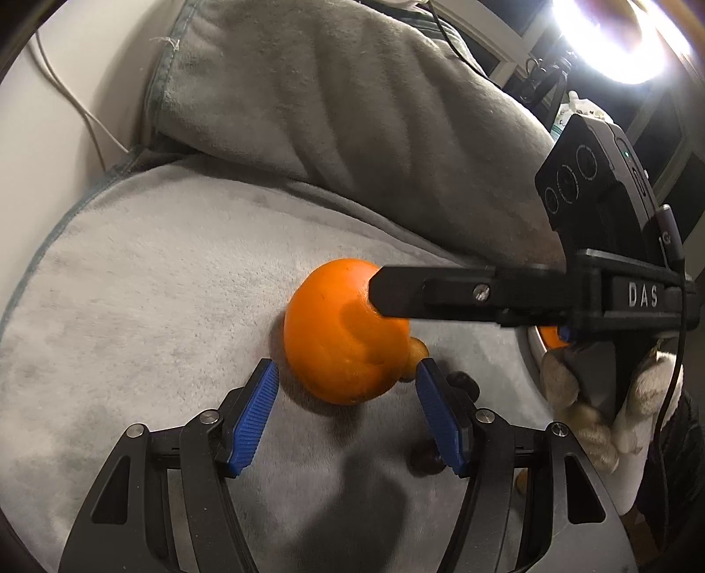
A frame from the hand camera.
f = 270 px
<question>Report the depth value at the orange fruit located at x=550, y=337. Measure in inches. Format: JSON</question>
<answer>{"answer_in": 9}</answer>
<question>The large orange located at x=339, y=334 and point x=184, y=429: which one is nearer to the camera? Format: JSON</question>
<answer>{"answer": "point x=184, y=429"}</answer>
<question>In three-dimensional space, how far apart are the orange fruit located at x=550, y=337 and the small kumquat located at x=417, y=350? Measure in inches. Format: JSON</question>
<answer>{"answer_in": 8}</answer>
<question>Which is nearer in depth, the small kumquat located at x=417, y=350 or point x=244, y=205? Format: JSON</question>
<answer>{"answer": "small kumquat located at x=417, y=350"}</answer>
